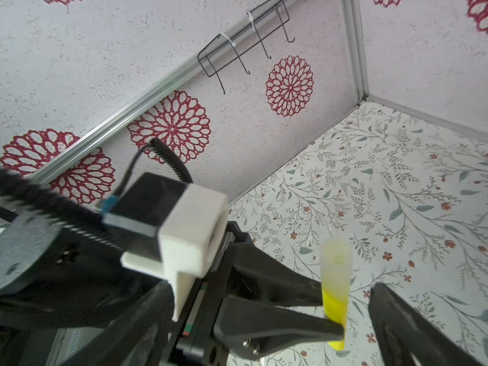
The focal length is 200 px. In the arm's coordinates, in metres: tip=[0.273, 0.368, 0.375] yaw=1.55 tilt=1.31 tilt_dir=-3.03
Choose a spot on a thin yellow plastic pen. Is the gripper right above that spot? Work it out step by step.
Thin yellow plastic pen: at (336, 295)
Spot straight below the gripper: (306, 323)
Error right in the picture: about 0.025 m
Error up in the picture: about 0.006 m
Picture right, in the arm's axes = (cos(yaw), sin(yaw)) = (cos(1.55), sin(1.55)) = (0.021, 1.000)
Picture up, in the arm's axes = (-sin(yaw), cos(yaw)) = (-1.000, 0.021)
Move = error right * picture right + error up * picture up = 0.025 * (0.021, 1.000) + 0.006 * (-1.000, 0.021) = (-0.005, 0.025) m
Target = tip + move = (0.273, 0.368) + (-0.005, 0.025) = (0.268, 0.393) m
Distance to move = sqrt((-0.005)^2 + 0.025^2) = 0.025 m
Lined up (within 0.02 m)? 0.025 >= 0.02, so no
